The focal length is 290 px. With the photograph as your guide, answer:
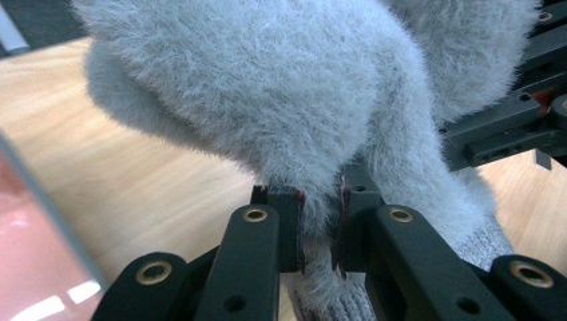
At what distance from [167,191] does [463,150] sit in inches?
9.55

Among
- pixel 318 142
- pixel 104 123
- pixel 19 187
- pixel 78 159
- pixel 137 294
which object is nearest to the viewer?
pixel 137 294

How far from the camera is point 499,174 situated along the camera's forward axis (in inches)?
14.82

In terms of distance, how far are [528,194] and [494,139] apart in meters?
0.37

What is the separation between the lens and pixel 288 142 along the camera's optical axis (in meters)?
0.08

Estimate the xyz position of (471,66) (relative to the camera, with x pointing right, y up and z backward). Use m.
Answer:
(0.066, 0.033, -0.102)

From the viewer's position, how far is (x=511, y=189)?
36.6 cm

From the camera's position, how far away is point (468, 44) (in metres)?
0.10

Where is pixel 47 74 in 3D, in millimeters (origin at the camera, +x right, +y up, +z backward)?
(-259, 95, -316)

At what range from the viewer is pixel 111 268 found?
0.23m

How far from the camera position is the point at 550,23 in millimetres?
113

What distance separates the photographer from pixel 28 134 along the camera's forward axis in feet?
0.90

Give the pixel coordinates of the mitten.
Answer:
[268, 86]

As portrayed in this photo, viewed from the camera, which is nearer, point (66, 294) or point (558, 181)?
point (66, 294)

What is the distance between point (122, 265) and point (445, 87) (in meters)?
0.25

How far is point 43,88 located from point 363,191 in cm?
36.6

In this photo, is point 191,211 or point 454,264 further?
point 191,211

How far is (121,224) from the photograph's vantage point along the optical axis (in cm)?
24.6
